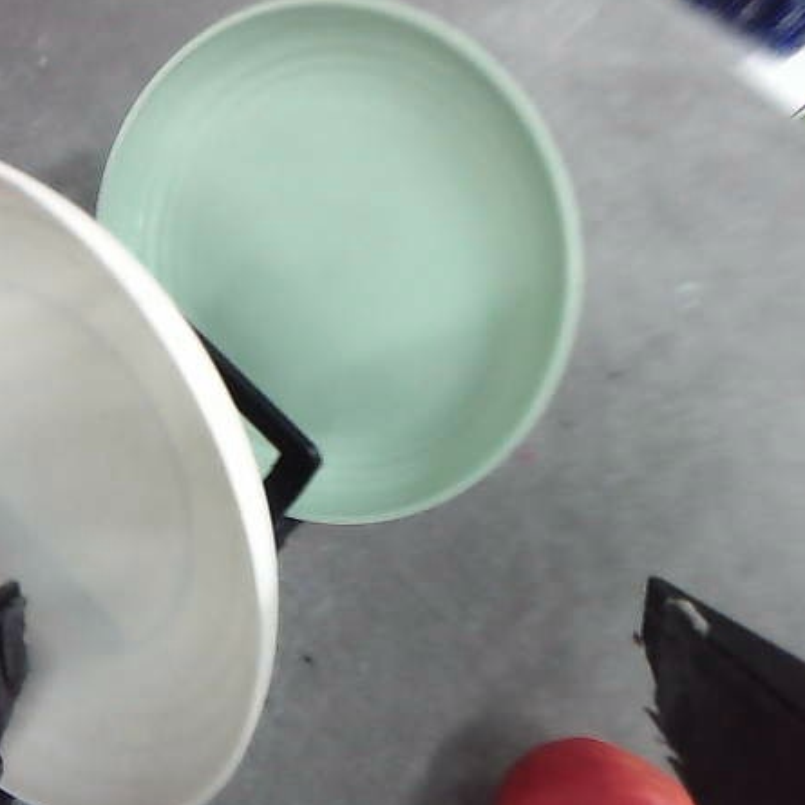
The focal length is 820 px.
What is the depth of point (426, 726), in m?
0.352
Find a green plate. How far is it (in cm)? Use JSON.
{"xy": [342, 190], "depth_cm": 34.2}
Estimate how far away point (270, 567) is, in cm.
19.9
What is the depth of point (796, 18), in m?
1.397
